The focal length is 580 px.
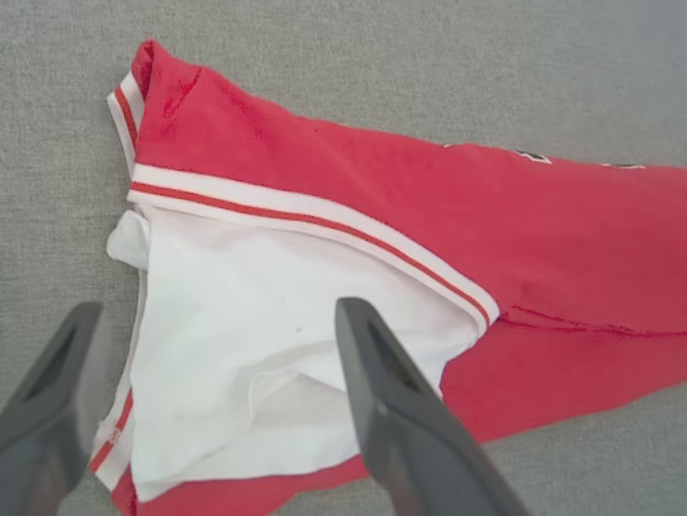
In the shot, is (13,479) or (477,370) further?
(477,370)

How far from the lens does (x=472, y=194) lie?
0.294 m

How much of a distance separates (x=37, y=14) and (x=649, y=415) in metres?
0.364

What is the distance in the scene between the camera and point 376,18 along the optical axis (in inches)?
12.73

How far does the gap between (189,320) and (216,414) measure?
1.41 inches

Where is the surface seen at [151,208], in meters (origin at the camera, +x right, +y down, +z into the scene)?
(-0.075, -0.019, 0.216)

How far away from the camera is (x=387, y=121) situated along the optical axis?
0.987 ft

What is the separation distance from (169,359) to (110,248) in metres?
0.056

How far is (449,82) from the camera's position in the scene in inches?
12.89

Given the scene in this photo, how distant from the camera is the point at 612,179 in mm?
338

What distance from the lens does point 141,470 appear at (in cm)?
19.6

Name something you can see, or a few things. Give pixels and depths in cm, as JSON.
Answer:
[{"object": "shirt", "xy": [539, 225], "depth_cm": 30.7}, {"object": "white sleeve", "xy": [235, 342], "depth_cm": 21.3}]

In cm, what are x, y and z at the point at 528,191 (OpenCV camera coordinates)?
(9.1, -3.4, 30.8)

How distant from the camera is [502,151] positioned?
1.023ft

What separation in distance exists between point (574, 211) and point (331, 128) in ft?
0.441

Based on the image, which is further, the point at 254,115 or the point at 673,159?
the point at 673,159

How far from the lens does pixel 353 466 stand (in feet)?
0.787

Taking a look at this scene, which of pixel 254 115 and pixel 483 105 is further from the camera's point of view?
pixel 483 105
